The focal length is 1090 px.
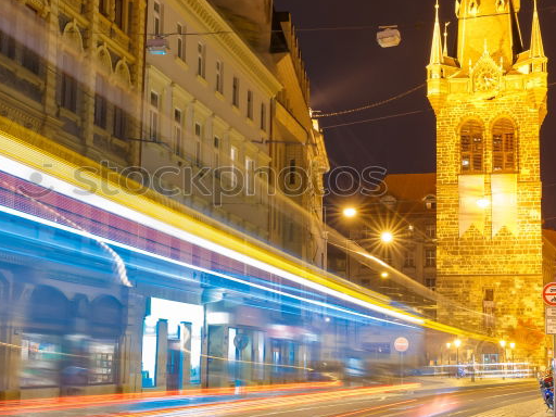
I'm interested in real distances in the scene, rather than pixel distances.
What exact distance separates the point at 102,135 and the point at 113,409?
1450cm

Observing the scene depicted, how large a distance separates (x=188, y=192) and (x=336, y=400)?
9.83 metres

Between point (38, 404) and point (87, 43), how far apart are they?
1646 cm

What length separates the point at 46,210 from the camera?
16685mm

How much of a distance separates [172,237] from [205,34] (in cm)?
2051

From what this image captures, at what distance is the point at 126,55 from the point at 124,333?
1699cm

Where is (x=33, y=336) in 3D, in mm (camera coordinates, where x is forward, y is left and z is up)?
(17087, 3881, -2026)

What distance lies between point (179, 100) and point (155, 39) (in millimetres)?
5081

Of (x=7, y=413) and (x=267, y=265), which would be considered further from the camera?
(x=267, y=265)

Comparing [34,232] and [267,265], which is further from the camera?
[267,265]

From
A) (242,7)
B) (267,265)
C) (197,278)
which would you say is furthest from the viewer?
(242,7)

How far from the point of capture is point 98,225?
18.5m

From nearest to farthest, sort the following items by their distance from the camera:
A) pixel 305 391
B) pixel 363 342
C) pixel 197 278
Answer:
pixel 197 278 < pixel 305 391 < pixel 363 342

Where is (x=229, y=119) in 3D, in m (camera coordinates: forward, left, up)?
(46.99, 2.09, 3.83)

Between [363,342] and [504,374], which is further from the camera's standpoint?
[504,374]

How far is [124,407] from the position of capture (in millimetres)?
21156

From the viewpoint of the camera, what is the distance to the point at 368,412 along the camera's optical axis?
30.5 metres

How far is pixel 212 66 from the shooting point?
44.9 m

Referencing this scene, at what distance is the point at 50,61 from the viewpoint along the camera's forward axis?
1162 inches

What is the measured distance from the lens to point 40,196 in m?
16.6

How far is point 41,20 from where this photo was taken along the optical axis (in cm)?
2921

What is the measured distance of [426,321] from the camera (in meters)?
60.3

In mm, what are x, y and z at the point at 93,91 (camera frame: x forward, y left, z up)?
(32618, 5572, 3536)
